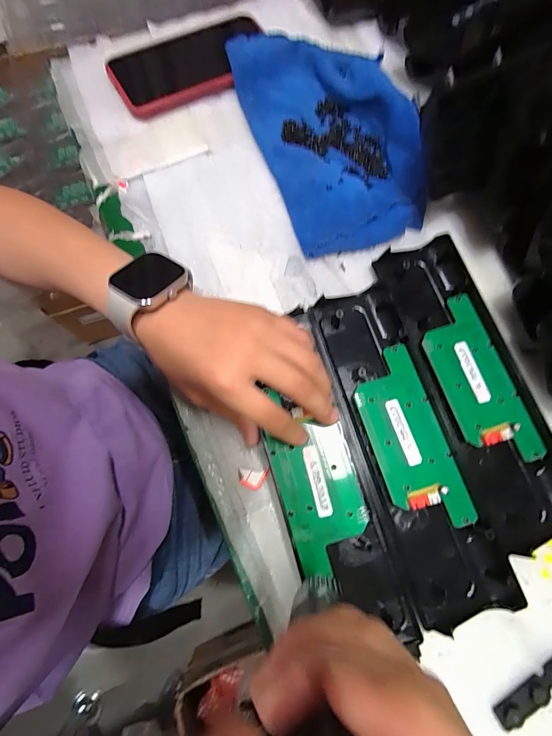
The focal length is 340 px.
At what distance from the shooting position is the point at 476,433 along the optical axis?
26.4 centimetres

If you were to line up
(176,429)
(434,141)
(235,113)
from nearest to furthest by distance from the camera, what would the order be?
1. (434,141)
2. (235,113)
3. (176,429)

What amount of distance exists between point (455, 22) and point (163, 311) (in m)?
0.417

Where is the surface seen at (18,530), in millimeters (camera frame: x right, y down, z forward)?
(-162, 103, 209)

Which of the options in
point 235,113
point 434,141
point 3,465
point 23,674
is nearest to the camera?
point 23,674

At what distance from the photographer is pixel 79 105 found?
343mm

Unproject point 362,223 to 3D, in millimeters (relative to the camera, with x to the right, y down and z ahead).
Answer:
(77, -129, 314)

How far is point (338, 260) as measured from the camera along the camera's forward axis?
310 mm

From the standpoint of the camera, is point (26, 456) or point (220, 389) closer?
point (220, 389)

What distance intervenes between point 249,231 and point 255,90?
0.530ft

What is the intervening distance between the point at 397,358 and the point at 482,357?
0.068m

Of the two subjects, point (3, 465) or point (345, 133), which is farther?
point (345, 133)

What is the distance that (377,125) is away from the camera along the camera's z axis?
1.108 feet

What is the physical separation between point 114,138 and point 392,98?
258 millimetres

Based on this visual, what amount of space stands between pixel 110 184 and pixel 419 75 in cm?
33.3

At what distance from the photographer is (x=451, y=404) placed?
273mm

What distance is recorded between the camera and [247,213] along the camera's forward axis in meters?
0.312

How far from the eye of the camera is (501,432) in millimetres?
260

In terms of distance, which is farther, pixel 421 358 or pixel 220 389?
pixel 421 358

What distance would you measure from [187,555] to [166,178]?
1.302ft

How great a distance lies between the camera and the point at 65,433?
0.283 metres

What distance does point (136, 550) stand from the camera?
12.89 inches

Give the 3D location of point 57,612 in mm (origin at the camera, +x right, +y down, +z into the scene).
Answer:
(-142, 159, 215)
